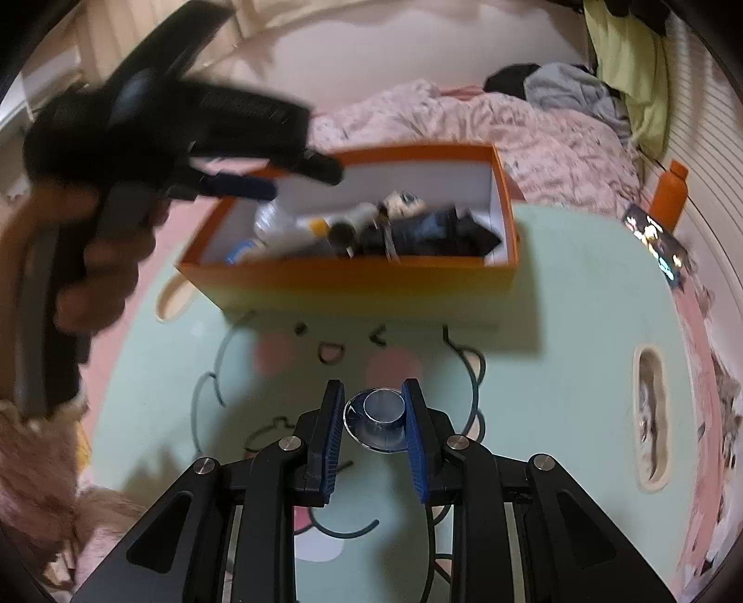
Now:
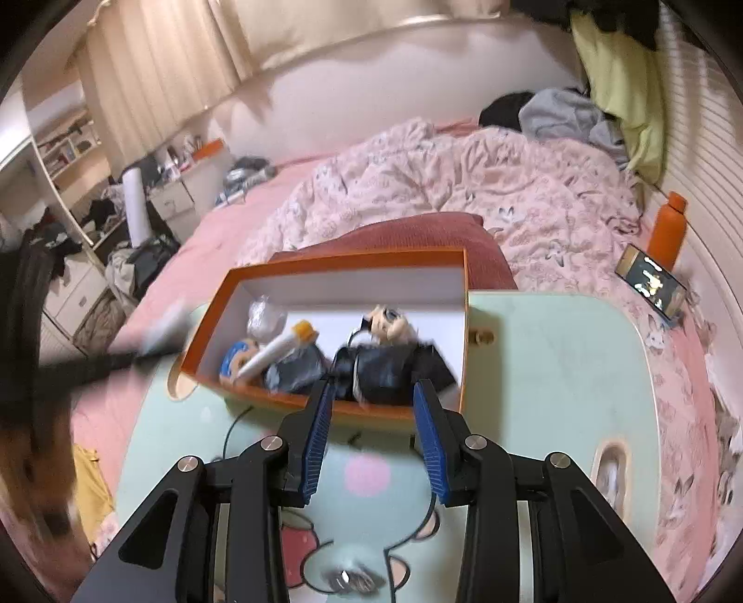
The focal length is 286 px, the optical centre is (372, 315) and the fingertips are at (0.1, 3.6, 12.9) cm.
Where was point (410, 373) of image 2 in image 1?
[454, 224]
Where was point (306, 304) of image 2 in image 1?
[315, 209]
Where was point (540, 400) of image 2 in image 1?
[573, 295]
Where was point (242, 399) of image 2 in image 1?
[245, 297]
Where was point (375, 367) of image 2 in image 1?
[413, 222]
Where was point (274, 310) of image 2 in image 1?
[282, 213]
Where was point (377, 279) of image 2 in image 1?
[394, 175]
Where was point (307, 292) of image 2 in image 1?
[316, 197]
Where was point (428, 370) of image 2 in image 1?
[471, 228]
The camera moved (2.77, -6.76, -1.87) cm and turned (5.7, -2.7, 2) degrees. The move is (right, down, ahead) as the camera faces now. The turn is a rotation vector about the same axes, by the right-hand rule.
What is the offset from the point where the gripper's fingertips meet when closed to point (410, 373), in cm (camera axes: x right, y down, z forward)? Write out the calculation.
In image 1: (454, 224)
Lens distortion: small
With the camera's turn undone = (454, 224) rotated by (-5.7, 2.7, -2) degrees = (464, 250)
Parallax in y = 250 - 373 = -123 px
Pixels from centre = 250 - 315 = -65 px
Depth = (focal length × move down - pixels from centre × move ahead) / parallax = (286 × (-6.76) - (-65) × (-1.87)) / (-123) = (-1933.36 - 121.55) / (-123) = -2054.91 / (-123) = 16.7 cm
Right of the camera = (x - centre x) × depth / focal length = (410 - 372) × 16.7 / 286 = 2.2 cm
Down from the camera = (y - centre y) × depth / focal length = (373 - 315) × 16.7 / 286 = 3.4 cm
Offset = (right, down, depth) - fingertips = (2.2, 3.4, 16.7) - (0.1, 3.6, 12.9) = (2.1, -0.2, 3.8) cm
If I closed now, would that point be between the fingertips? no
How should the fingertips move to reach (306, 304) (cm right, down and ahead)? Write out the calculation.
In image 1: (315, 209)
Lens distortion: too large to triangulate
Estimated depth ≈ 31.5 cm
Right of the camera = (x - centre x) × depth / focal length = (306 - 372) × 31.5 / 286 = -7.3 cm
Down from the camera = (y - centre y) × depth / focal length = (304 - 315) × 31.5 / 286 = -1.2 cm
Offset = (right, down, depth) - fingertips = (-7.3, -1.2, 31.5) - (0.1, 3.6, 12.9) = (-7.4, -4.8, 18.6) cm
If I closed now, would that point be between the fingertips? no
